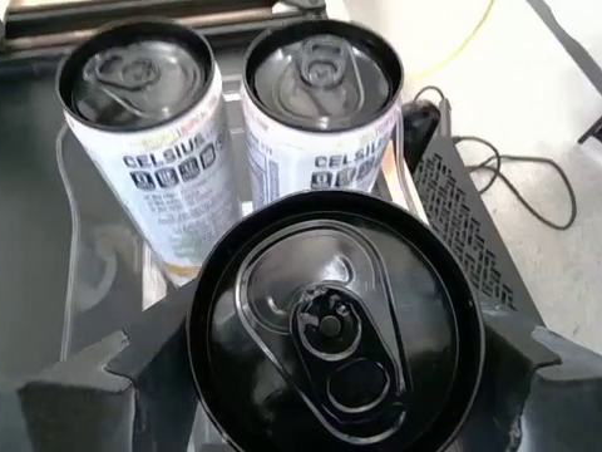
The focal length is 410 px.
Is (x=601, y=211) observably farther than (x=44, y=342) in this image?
Yes

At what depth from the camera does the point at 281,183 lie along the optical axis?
153 millimetres

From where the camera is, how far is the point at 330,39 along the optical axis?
15.5 centimetres

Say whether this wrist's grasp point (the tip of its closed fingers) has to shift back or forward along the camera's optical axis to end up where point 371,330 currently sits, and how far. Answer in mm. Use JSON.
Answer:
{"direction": "back", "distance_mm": 31}

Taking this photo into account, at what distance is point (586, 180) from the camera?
55.04 inches

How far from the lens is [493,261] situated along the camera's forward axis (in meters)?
0.598

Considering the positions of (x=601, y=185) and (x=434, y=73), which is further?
(x=434, y=73)

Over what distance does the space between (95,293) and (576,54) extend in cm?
200.0

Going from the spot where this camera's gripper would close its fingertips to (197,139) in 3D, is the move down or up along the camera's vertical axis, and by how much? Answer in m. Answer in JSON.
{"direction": "up", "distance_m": 0.049}

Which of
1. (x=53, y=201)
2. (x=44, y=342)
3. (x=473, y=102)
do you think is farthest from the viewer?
(x=473, y=102)

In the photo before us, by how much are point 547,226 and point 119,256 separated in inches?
53.12

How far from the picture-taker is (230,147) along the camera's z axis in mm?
167

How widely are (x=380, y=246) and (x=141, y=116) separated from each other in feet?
0.308

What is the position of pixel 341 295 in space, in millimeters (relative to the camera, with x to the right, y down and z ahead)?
(8, 14, 81)

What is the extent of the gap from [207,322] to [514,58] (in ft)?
6.347

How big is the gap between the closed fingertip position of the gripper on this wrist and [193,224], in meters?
0.087

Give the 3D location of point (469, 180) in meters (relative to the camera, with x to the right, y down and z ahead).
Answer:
(0.265, -0.073, 0.667)

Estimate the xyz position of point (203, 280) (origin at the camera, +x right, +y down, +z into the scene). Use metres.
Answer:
(-0.020, 0.011, 0.084)

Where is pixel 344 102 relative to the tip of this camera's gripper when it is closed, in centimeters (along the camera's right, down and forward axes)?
(1.3, -6.1, 3.1)

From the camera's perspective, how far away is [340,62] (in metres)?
0.149

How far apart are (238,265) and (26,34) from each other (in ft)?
1.366

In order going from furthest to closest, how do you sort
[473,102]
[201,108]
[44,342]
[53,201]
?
1. [473,102]
2. [53,201]
3. [44,342]
4. [201,108]

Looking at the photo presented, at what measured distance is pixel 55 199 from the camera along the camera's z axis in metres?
0.297

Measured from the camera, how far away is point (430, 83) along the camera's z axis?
5.198 feet

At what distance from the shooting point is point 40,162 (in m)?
0.314

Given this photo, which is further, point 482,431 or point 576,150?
point 576,150

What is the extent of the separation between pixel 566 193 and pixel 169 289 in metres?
1.450
